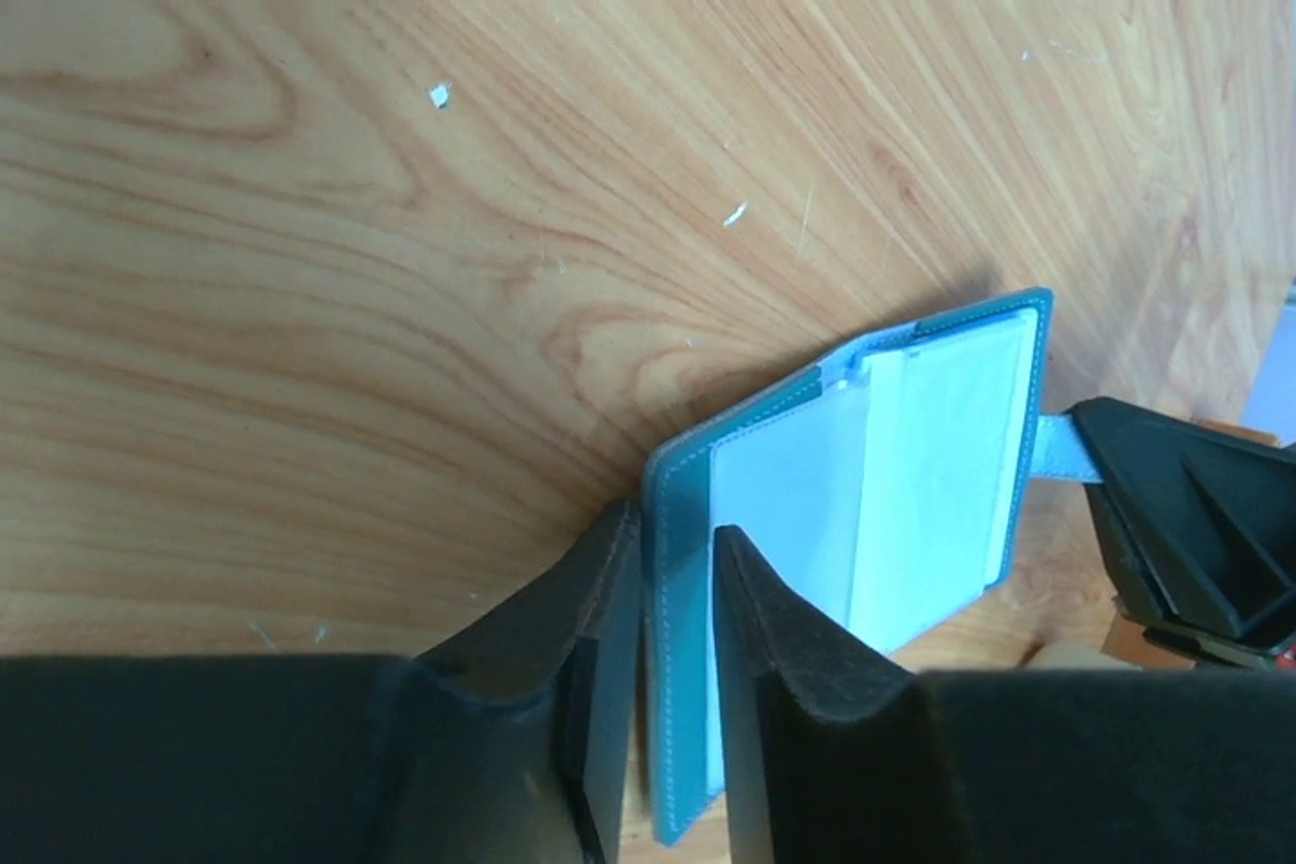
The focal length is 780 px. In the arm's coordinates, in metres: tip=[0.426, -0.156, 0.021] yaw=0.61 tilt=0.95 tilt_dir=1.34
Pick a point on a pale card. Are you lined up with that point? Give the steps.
Pale card: at (936, 459)
Where the gripper would land if lowered straight down: (671, 535)
Gap right in the image: about 0.095 m
Gap up in the image: about -0.005 m (measured in the arm's xy plane; from this camera angle, the point appears above the landing spot)
Image right, in the arm's axes = (cos(yaw), sin(yaw)) = (cos(0.61), sin(0.61)) = (0.820, 0.573)
Image up, in the arm's axes = (-sin(yaw), cos(yaw)) = (-0.573, 0.820)
Move = gap right * image right + gap up * image up = 0.095 * (0.820, 0.573) + (-0.005) * (-0.573, 0.820) = (0.081, 0.050) m
Target = tip + move = (0.426, -0.156) + (0.081, 0.050) = (0.507, -0.106) m
Distance to move = sqrt(0.081^2 + 0.050^2) = 0.095 m
Lined up (within 0.02 m)? 0.095 >= 0.02, so no
